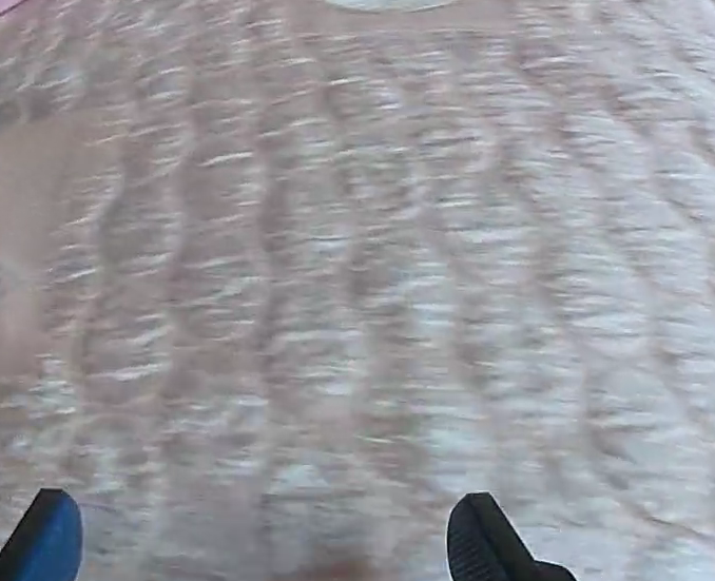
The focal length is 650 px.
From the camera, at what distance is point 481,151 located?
0.216 metres

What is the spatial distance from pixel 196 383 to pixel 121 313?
0.038m

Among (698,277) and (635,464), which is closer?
(635,464)

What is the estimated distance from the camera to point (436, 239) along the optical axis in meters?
0.192

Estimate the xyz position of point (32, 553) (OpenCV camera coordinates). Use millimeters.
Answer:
(-50, 41, 86)

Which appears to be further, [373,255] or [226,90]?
[226,90]

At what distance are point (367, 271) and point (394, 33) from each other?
0.452ft

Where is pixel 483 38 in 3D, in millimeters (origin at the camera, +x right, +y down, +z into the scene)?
(57, -109, 264)

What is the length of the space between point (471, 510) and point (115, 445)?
0.096m

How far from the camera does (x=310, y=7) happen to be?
0.965ft

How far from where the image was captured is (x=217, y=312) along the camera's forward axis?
7.14 inches

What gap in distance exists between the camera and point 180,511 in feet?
0.473

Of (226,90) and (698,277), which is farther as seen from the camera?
(226,90)

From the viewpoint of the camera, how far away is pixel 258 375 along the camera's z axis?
0.167 metres

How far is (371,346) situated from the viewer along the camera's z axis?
0.171 m

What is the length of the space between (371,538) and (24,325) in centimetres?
12.6

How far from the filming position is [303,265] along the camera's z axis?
0.623 feet

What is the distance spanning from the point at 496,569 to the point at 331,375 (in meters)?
0.082

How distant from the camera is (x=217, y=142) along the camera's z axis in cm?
23.1

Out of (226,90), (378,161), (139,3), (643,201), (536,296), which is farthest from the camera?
(139,3)

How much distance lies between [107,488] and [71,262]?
85 millimetres

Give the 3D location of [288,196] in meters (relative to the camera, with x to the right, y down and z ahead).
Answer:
(-0.022, -0.031, 0.210)

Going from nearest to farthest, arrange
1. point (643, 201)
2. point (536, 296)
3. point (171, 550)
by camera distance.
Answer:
point (171, 550) → point (536, 296) → point (643, 201)
